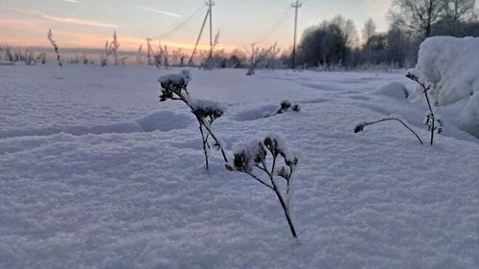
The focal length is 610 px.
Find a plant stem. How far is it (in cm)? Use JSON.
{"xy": [280, 196], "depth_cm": 115.5}
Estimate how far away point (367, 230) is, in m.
1.207
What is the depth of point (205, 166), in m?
1.461
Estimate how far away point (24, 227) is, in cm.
119.5
